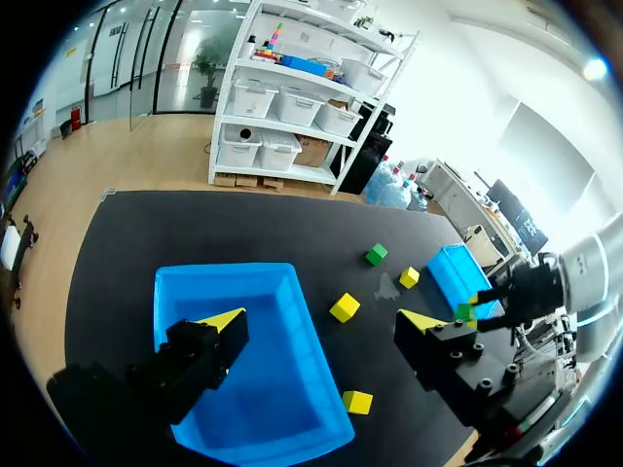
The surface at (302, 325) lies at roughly 0.22 meters from the camera.
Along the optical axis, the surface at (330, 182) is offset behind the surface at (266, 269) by 1.52 meters.
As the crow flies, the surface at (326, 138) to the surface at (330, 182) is 0.44 meters.
